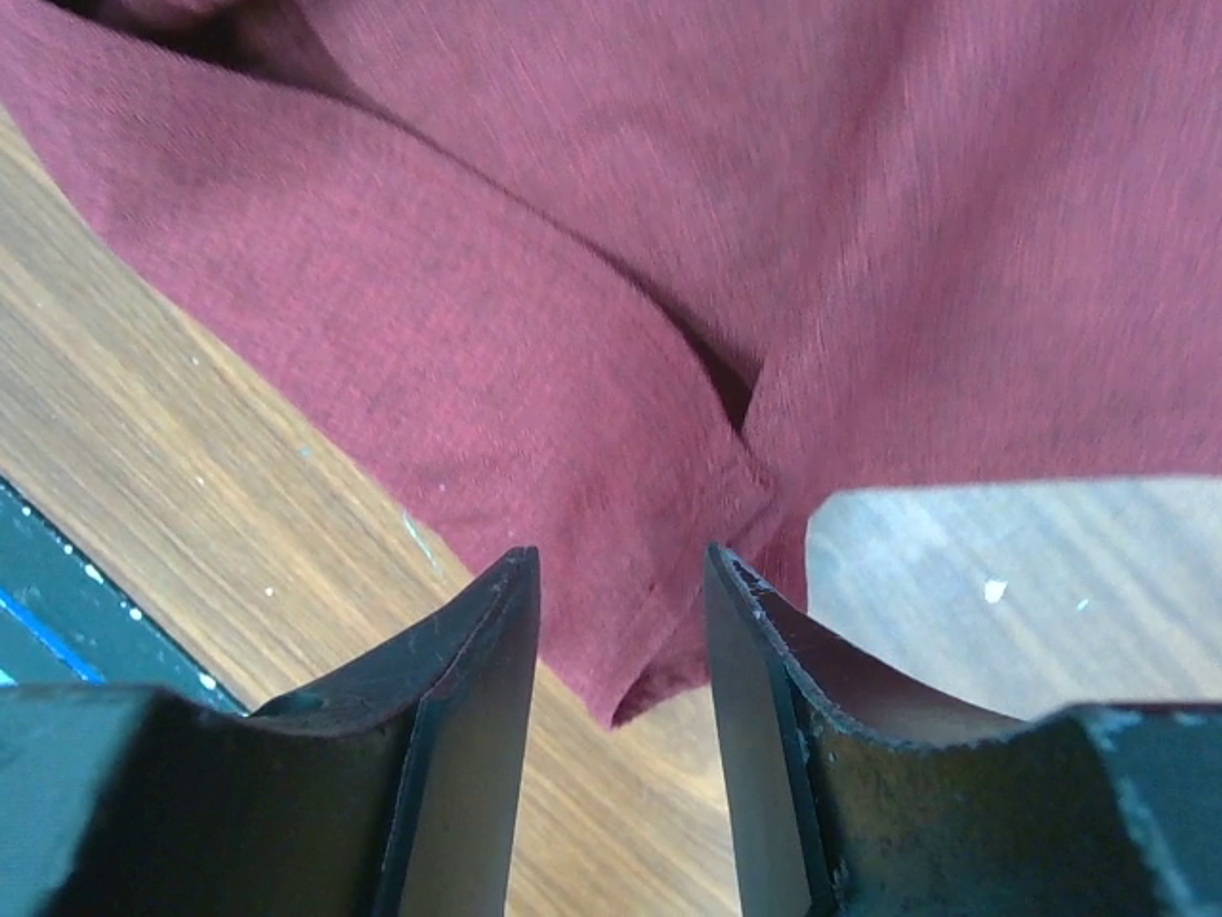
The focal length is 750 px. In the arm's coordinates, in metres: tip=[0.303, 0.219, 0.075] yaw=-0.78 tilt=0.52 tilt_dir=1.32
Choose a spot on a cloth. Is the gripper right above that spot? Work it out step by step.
Cloth: pixel (631, 277)
Where the gripper would land: (683, 448)
Offset right in the image ≈ -0.016 m
Offset up in the image ≈ 0.043 m
Image right, in the arm's axes = (cos(yaw), sin(yaw)) = (cos(-0.78), sin(-0.78)) = (0.711, -0.703)
Image up, in the arm's axes = (-sin(yaw), cos(yaw)) = (0.703, 0.711)
Move = offset right * image right + offset up * image up = -0.016 * (0.711, -0.703) + 0.043 * (0.703, 0.711) = (0.019, 0.042) m
Goal = tip + move = (0.303, 0.219) + (0.019, 0.042) = (0.322, 0.261) m
Length of the move = sqrt(0.019^2 + 0.042^2) = 0.046 m
Lined up (within 0.02 m)? 0.046 >= 0.02, so no
